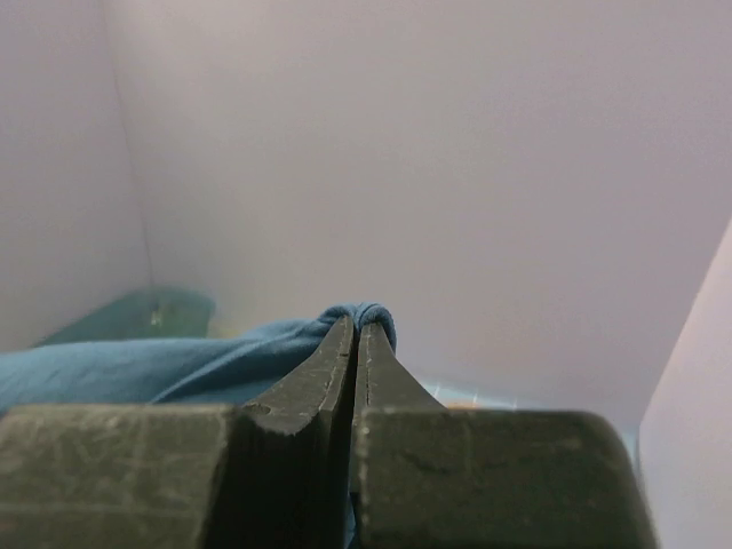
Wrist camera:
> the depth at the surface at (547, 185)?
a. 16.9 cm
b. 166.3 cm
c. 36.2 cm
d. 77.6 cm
d
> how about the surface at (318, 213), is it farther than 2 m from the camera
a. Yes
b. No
b
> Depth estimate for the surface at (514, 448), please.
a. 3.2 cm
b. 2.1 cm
a
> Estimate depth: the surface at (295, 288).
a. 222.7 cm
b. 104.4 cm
b
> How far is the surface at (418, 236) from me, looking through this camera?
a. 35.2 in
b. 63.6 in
a
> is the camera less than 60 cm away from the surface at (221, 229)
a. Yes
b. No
b
